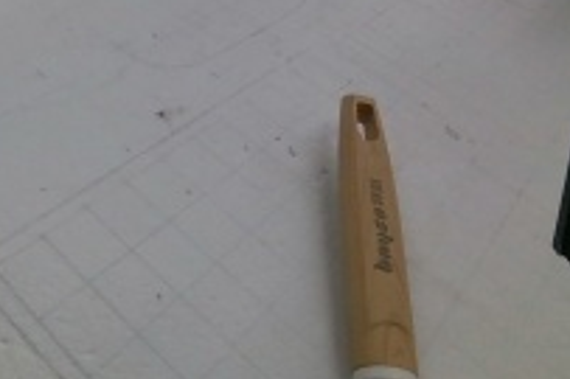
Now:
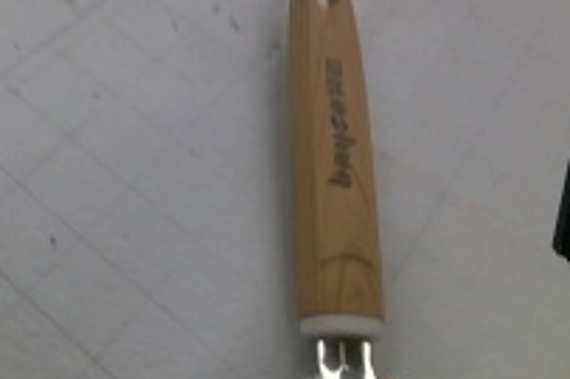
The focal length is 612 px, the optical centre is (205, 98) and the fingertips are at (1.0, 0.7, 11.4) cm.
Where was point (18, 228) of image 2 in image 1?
[132, 284]
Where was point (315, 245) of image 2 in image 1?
[365, 313]
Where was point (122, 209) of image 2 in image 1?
[210, 278]
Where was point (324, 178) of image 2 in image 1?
[371, 264]
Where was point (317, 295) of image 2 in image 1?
[367, 351]
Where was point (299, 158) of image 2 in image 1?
[350, 249]
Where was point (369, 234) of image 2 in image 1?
[406, 309]
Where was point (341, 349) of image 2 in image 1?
out of view
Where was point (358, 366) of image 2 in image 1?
out of view
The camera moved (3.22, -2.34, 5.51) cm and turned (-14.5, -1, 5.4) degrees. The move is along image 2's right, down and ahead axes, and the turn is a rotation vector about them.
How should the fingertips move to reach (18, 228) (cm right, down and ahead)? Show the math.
Same point in image 1: (132, 284)
Lens distortion: small
Corrected for the turn = (132, 284) rotated by (14.5, 1, -5.4) degrees = (156, 129)
Shift in x = 156 - 18 = 138 px
Pixels from centre = 156 - 205 = -49 px
Depth = (focal length × move right - pixels from centre × move ahead) / shift = (612 × 3.22 - (-49) × 5.51) / 138 = (1970.64 - (-269.99)) / 138 = 2240.63 / 138 = 16.2 cm
Right of the camera = (x - centre x) × depth / focal length = (18 - 205) × 16.2 / 612 = -5.0 cm
Down from the camera = (y - centre y) × depth / focal length = (228 - 98) × 16.2 / 612 = 3.4 cm
Offset = (right, down, depth) - fingertips = (-5.0, 3.4, 16.2) - (1.0, 0.7, 11.4) = (-6.0, 2.7, 4.8) cm
Between the fingers? no
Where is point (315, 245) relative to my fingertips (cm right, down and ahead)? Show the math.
Same point in image 1: (365, 313)
Lens distortion: small
Corrected for the turn = (365, 313) rotated by (14.5, 1, -5.4) degrees = (380, 135)
Shift in y = 135 - 245 = -110 px
Pixels from centre = 135 - 98 = 37 px
Depth = (focal length × move down - pixels from centre × move ahead) / shift = (612 × (-2.34) - 37 × 5.51) / (-110) = (-1432.08 - 203.87) / (-110) = -1635.95 / (-110) = 14.9 cm
Right of the camera = (x - centre x) × depth / focal length = (315 - 205) × 14.9 / 612 = 2.7 cm
Down from the camera = (y - centre y) × depth / focal length = (245 - 98) × 14.9 / 612 = 3.6 cm
Offset = (right, down, depth) - fingertips = (2.7, 3.6, 14.9) - (1.0, 0.7, 11.4) = (1.7, 2.9, 3.5) cm
Between the fingers? no
